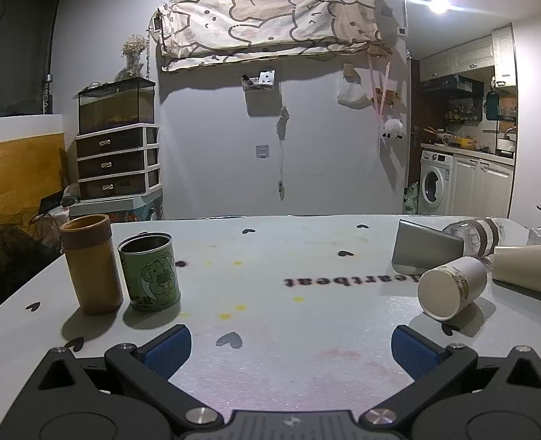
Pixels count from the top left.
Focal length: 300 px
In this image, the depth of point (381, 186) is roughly 52 inches.
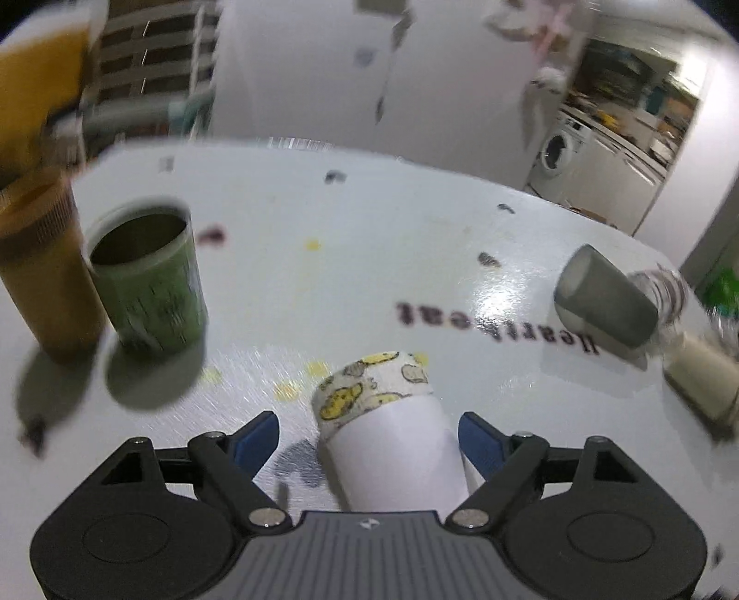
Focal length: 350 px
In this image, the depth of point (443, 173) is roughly 20 inches.
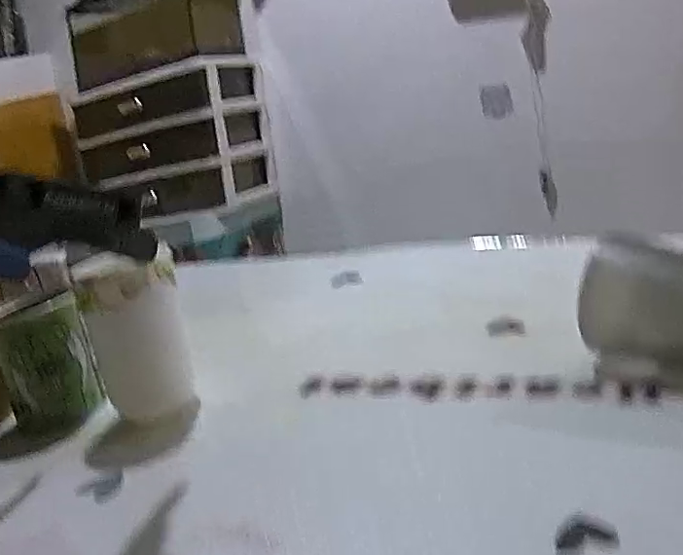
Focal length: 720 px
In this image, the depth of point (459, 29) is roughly 50 inches.
